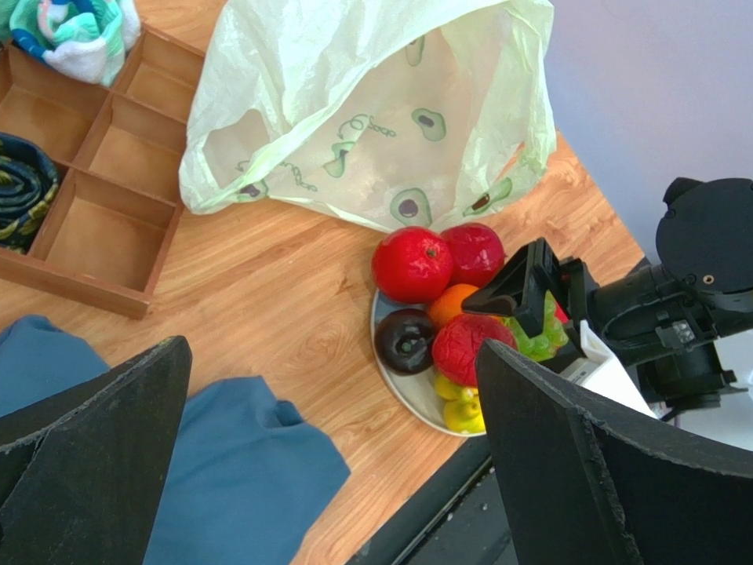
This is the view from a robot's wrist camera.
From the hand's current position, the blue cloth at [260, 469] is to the left.
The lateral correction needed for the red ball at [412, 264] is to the right.
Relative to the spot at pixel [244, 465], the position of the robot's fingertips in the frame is higher.
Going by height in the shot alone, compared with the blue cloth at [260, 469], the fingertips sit higher.
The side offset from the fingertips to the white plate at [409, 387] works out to 7.4 cm right.
